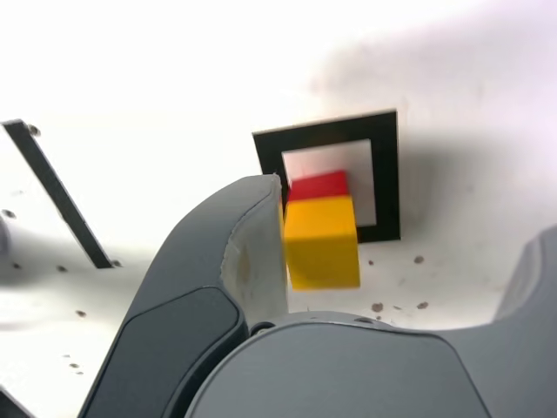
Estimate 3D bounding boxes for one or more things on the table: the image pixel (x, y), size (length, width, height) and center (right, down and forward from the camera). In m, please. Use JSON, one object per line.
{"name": "red block", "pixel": [335, 183], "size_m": [0.040, 0.004, 0.030], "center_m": [0.027, -0.017, 0.238]}

